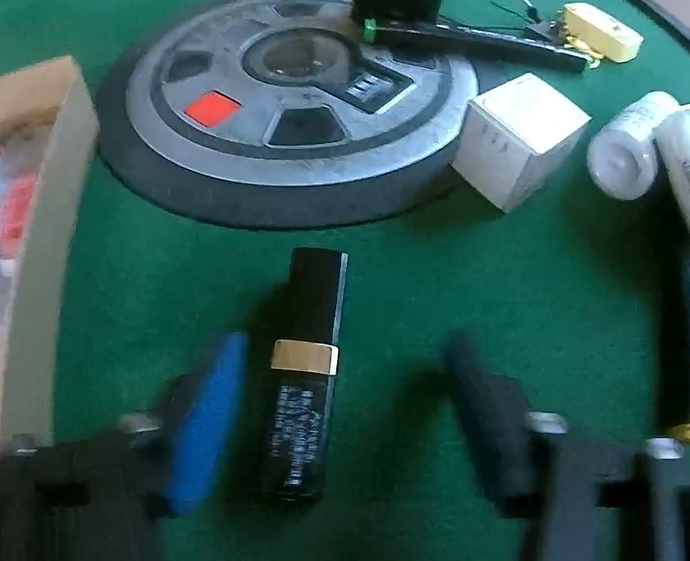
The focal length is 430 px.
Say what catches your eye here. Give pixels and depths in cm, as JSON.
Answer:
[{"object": "black tube", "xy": [306, 374], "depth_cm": 11.1}, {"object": "green felt table", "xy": [478, 289], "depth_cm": 14.2}, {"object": "cardboard box", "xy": [57, 149], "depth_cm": 12.4}]

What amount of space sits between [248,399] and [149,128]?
0.13 meters

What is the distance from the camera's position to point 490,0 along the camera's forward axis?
269 millimetres

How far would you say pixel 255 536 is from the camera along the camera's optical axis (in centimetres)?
10.2

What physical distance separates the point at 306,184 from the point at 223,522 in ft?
0.40

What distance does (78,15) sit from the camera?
24.6cm

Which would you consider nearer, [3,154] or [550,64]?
[3,154]

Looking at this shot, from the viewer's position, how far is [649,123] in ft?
0.47

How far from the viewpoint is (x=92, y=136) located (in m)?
0.17

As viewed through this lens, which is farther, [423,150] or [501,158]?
[423,150]

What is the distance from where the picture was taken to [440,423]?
0.394 ft

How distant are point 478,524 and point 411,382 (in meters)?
0.05

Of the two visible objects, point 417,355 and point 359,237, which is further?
point 359,237

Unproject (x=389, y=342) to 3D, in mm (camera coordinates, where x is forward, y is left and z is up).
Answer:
(132, -14, -19)

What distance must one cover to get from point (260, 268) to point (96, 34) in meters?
0.23

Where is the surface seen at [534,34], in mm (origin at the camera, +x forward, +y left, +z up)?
(225, -124, 155)

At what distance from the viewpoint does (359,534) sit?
0.10 metres

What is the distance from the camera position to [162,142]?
17.0cm
